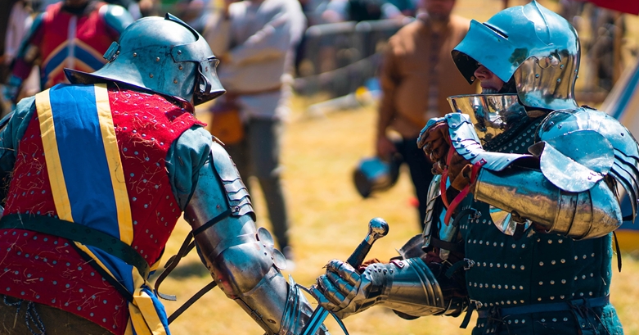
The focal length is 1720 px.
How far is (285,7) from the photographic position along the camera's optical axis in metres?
13.1

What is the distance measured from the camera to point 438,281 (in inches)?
250

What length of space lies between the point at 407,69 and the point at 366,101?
16.6 metres

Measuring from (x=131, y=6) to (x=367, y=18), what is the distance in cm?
822

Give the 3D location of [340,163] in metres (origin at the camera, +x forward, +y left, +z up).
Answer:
(21.08, -0.26, 0.05)

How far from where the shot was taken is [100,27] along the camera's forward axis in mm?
11980

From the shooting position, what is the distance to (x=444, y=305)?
635 cm

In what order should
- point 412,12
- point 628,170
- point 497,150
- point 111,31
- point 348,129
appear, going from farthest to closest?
point 412,12, point 348,129, point 111,31, point 497,150, point 628,170

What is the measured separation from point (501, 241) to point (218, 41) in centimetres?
754

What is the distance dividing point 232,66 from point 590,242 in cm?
766

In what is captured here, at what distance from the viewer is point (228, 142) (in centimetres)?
1294

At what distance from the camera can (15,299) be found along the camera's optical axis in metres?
5.48

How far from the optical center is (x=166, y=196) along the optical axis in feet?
18.8

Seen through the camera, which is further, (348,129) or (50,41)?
(348,129)

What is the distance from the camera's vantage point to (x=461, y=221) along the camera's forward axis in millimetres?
6203

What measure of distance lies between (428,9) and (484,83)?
6285mm

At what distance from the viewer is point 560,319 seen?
5491mm

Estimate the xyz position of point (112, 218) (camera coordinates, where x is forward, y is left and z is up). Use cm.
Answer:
(559, 68, -17)

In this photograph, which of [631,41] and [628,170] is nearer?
[628,170]

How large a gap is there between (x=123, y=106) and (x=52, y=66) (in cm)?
646

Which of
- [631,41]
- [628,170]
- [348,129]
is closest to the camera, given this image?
[628,170]

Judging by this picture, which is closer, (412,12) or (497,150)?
(497,150)

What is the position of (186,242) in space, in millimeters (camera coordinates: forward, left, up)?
(6325, 489, -278)
